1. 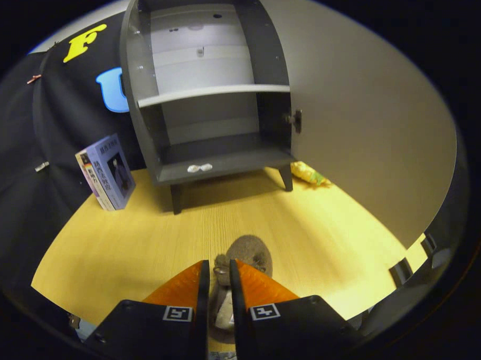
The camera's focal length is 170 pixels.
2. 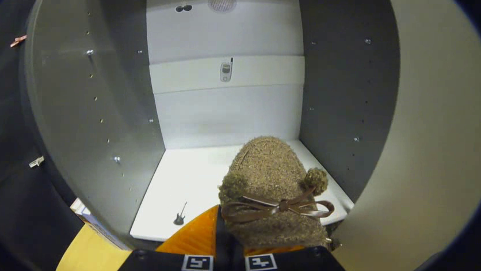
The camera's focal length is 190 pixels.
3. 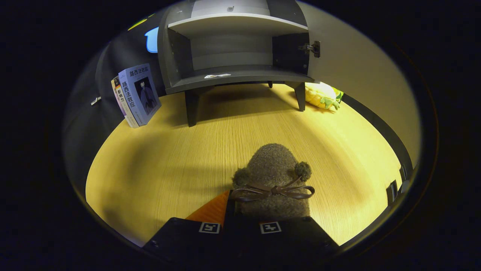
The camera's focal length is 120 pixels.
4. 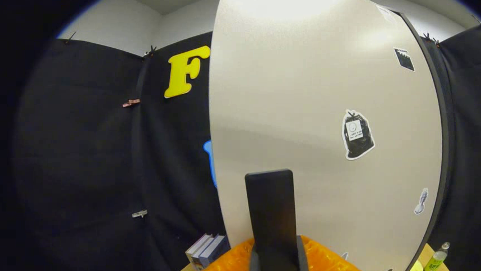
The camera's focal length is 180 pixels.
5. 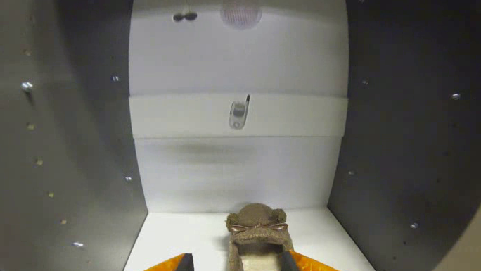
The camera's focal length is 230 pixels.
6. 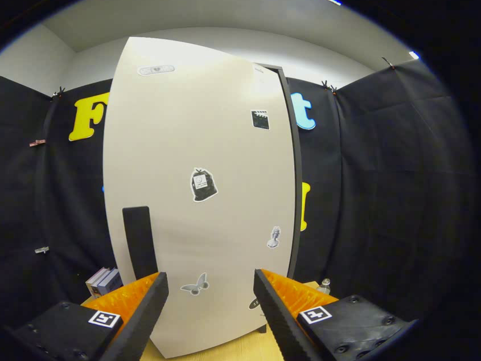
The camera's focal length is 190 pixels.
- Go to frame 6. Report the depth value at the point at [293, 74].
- 963 mm
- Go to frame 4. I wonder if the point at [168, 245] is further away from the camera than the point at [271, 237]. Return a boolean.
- true
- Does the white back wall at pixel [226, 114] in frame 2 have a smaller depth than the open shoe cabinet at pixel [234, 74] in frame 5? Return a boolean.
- false
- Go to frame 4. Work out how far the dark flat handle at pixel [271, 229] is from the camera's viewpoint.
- 105 mm
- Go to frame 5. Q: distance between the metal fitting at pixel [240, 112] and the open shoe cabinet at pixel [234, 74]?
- 66 mm
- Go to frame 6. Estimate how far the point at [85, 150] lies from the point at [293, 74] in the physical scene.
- 1267 mm
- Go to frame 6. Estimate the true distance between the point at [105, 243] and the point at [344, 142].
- 1381 mm
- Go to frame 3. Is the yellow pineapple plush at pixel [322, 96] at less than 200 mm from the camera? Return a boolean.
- false
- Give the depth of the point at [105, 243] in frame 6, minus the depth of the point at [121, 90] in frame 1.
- 158 mm
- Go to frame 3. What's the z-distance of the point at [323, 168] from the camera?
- 191 mm
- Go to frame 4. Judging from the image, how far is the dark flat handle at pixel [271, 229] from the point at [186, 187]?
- 761 mm
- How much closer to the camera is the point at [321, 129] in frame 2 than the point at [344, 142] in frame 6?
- 588 mm
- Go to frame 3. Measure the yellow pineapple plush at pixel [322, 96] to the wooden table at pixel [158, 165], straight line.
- 503 mm
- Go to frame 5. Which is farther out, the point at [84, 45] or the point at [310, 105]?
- the point at [310, 105]
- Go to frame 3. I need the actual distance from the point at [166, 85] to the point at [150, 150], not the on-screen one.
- 174 mm
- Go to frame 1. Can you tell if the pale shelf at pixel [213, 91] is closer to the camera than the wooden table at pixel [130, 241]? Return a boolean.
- true
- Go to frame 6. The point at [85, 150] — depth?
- 642 mm
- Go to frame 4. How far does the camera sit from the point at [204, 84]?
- 810 mm
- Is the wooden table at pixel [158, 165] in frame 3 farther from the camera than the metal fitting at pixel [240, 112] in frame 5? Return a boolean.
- false
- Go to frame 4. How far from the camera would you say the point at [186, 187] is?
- 791 mm
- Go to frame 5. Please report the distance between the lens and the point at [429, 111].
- 172 mm
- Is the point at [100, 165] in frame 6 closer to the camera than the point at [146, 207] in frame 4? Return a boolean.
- true
